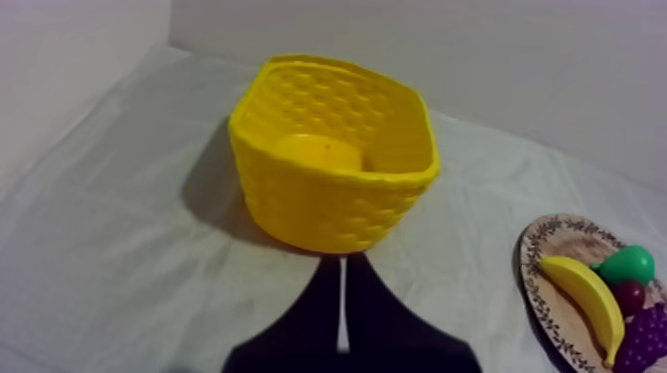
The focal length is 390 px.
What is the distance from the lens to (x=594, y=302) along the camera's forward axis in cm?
36.4

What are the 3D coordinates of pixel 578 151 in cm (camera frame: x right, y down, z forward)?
(53.1, -8.3, 70.8)

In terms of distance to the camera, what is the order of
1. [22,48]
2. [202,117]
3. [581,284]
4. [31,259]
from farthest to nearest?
1. [202,117]
2. [581,284]
3. [22,48]
4. [31,259]

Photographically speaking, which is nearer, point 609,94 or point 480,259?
point 480,259

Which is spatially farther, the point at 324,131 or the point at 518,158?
the point at 518,158

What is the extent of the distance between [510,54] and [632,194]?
0.446 m

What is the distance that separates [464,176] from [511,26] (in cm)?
30.3

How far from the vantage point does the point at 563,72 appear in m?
0.622

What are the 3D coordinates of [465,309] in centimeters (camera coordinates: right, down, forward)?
(13.3, 12.1, 35.9)

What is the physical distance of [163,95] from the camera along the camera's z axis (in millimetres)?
539

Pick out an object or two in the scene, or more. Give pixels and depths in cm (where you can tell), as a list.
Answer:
- pear (627, 265): 39.8 cm
- basket (333, 169)

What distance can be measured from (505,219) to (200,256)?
15.43 inches

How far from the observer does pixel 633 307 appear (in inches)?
13.90

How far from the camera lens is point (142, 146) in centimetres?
44.0

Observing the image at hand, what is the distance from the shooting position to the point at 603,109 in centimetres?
64.7

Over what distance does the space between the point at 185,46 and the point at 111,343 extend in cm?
58.6

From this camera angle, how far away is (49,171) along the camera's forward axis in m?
0.366

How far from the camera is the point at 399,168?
1.423ft
